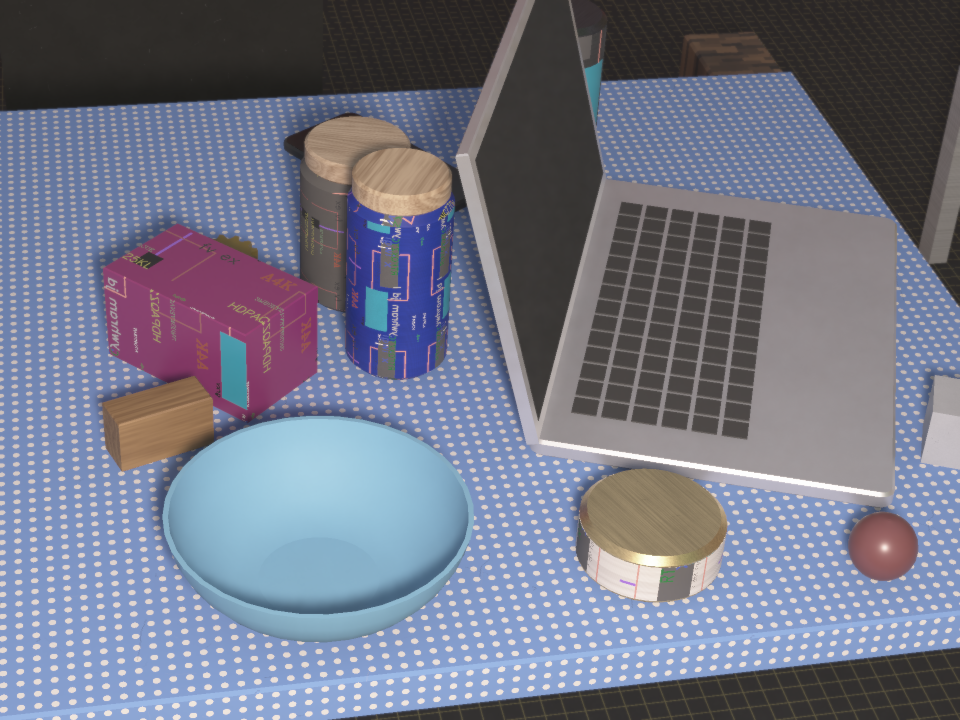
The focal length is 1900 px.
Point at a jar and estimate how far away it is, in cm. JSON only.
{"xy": [398, 263], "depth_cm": 117.6}
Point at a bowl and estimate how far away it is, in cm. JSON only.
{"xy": [318, 526], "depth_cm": 110.8}
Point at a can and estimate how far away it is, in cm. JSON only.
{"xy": [651, 535], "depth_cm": 107.2}
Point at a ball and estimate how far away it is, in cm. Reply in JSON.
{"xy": [883, 546], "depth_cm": 107.8}
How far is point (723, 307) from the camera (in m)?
1.302
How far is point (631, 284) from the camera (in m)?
1.319
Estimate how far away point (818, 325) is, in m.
1.292
